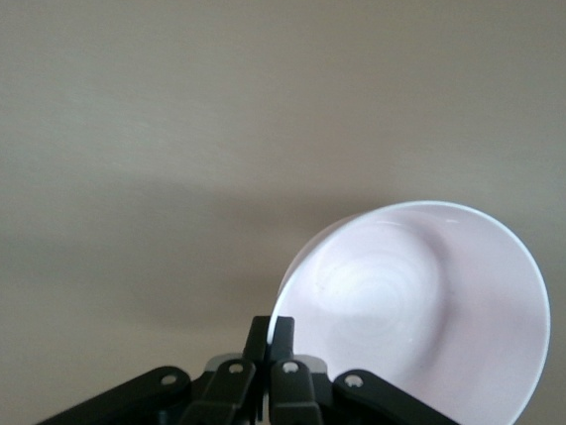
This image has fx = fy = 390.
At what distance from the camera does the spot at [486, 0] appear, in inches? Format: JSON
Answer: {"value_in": 12.7}
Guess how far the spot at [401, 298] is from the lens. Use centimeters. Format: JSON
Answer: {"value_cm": 19.0}
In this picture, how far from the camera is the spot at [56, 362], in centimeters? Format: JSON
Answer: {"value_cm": 32.4}
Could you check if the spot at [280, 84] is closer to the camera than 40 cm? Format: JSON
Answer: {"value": true}
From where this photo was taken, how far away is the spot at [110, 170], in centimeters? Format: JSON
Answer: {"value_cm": 31.3}
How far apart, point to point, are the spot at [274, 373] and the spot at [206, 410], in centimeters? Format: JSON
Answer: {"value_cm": 2.9}
